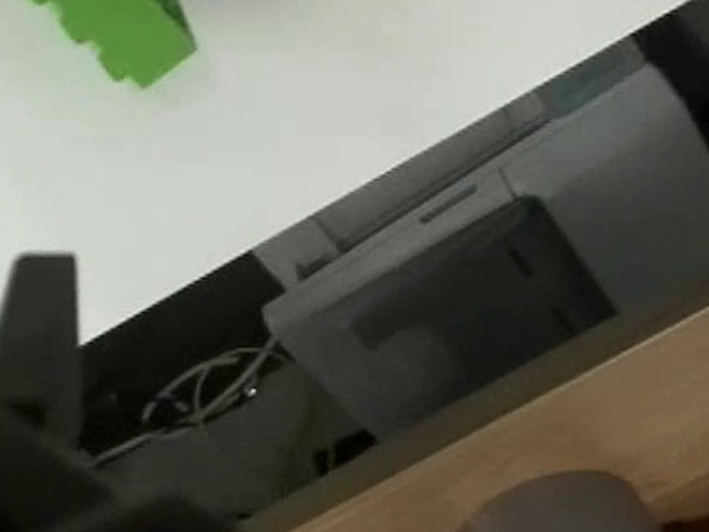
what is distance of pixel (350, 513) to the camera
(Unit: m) The camera is 0.700 metres from pixel (350, 513).
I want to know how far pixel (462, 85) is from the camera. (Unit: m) I'd estimate 0.420 metres.
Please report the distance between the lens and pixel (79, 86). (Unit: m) Around 0.376 metres.
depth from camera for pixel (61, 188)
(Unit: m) The depth is 0.399 metres.
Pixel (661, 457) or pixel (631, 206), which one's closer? Looks like pixel (661, 457).
